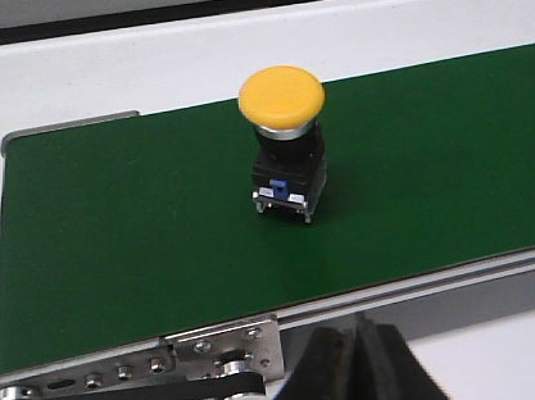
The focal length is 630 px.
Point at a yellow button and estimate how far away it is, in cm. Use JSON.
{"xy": [280, 98], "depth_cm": 27.3}
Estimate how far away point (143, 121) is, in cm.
37.5
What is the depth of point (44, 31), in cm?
53.2
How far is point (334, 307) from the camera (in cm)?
31.2
